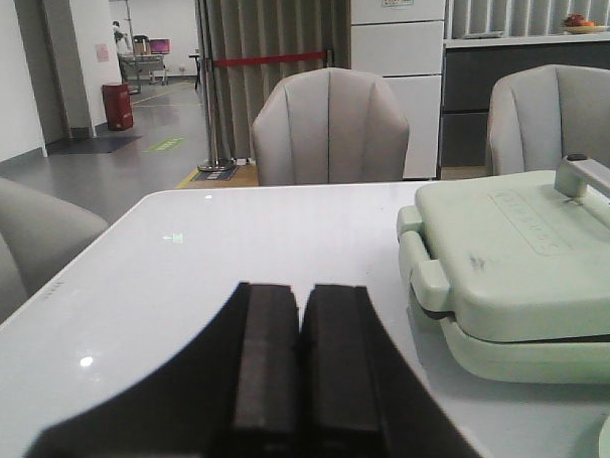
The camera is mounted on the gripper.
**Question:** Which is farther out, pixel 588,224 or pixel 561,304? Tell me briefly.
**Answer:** Looks like pixel 588,224.

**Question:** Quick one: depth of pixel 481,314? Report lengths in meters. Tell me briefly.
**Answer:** 0.345 m from the camera.

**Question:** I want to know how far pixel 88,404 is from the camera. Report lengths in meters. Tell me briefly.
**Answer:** It's 0.404 m away.

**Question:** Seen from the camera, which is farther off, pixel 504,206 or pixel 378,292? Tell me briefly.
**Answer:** My answer is pixel 378,292.

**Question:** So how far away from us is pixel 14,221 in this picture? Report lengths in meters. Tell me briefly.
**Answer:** It's roughly 0.703 m from the lens.

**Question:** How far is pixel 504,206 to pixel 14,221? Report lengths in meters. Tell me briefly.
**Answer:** About 0.644 m, straight-line.

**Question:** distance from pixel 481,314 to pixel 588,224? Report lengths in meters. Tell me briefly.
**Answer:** That's roughly 0.146 m.

